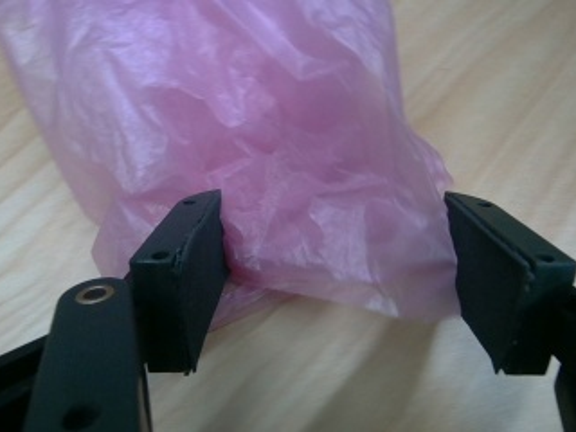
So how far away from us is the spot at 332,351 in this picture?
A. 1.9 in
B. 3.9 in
B
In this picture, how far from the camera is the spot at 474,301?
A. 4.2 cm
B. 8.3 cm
B
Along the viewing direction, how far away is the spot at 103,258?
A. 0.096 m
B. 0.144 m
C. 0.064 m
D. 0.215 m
A
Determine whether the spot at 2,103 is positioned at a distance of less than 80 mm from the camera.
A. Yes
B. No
B
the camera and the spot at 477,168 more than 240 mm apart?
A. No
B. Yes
A
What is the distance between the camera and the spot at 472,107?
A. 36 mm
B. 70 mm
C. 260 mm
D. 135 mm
D
